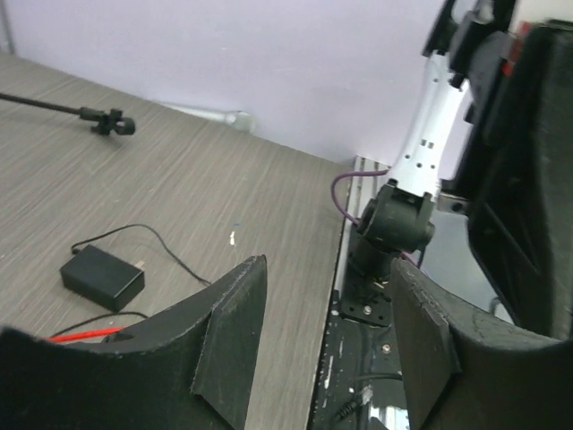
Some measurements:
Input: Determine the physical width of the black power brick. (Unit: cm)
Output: 5.2
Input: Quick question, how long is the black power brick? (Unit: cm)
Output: 7.8
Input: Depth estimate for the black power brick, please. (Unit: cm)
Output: 40.8
